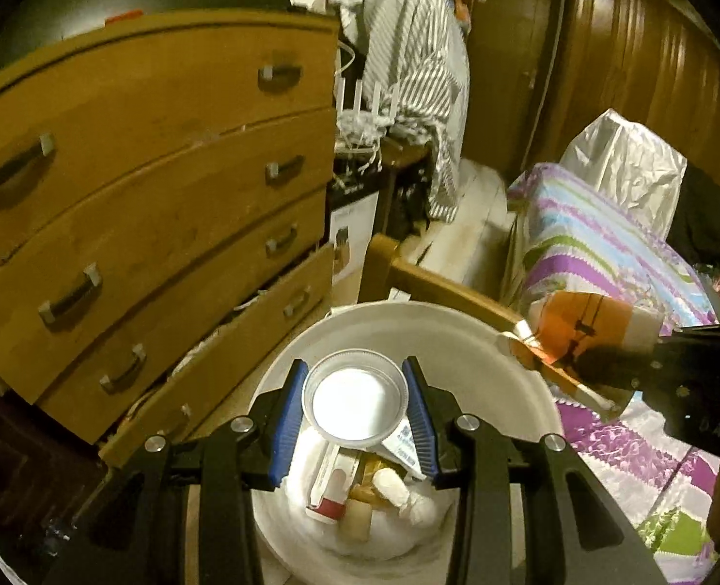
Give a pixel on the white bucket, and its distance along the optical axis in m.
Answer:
[475, 345], 0.264 m

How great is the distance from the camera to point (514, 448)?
66mm

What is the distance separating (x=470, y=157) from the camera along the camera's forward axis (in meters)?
2.29

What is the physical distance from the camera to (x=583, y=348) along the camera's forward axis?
120mm

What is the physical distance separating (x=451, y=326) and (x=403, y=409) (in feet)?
0.59

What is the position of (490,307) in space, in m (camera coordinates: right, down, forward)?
(0.139, 0.015, 0.298)

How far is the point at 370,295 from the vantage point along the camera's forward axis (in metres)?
0.36

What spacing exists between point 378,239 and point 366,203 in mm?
629

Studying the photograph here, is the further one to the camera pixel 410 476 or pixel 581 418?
pixel 410 476

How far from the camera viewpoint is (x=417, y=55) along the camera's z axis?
886mm

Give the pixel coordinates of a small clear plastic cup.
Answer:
(356, 402)

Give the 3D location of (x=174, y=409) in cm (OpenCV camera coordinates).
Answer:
(-39.3, 24.5, 50.5)

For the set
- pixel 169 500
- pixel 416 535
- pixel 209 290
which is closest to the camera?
pixel 169 500

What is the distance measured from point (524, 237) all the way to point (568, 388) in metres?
0.73

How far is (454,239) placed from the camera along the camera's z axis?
4.427 feet

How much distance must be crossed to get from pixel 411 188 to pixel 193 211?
850 mm

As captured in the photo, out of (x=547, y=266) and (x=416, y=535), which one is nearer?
(x=416, y=535)

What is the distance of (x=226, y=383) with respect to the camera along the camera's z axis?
2.160ft

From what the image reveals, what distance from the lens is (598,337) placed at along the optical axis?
11.6 centimetres

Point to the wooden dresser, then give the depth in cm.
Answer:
[150, 180], 30.6 cm
